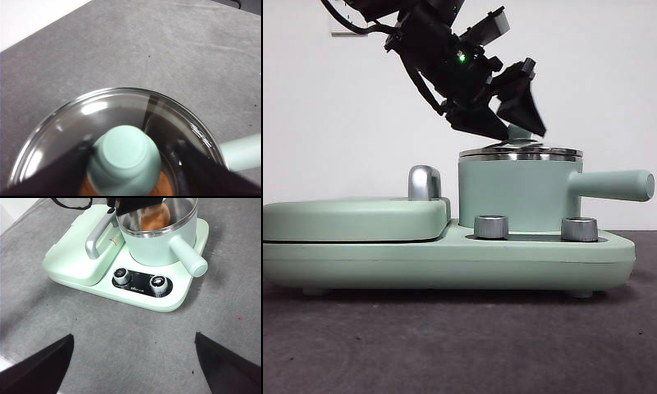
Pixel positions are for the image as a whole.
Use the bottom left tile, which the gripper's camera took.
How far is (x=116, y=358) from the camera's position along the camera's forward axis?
36.2 centimetres

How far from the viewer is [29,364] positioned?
0.084 metres

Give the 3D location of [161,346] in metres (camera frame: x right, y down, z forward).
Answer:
(0.053, 0.098, 0.353)

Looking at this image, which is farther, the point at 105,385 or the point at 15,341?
the point at 15,341

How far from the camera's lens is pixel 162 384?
0.316 m

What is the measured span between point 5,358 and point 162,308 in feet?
1.258

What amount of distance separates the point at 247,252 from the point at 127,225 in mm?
279

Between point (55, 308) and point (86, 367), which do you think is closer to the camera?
point (86, 367)

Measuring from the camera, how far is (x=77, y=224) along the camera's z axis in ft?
1.665

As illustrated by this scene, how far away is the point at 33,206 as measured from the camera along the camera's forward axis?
868 millimetres

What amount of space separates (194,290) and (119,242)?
0.209 meters

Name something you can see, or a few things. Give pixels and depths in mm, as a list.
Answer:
- potato (155, 216): 359 mm

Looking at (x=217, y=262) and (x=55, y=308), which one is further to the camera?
(x=55, y=308)

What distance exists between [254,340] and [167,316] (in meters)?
0.157

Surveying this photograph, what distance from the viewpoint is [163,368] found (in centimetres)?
33.0

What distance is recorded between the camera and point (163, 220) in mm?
363

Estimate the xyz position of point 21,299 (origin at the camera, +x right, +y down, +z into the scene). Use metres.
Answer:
(-0.320, 0.013, 0.528)

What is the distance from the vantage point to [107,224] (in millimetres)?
414
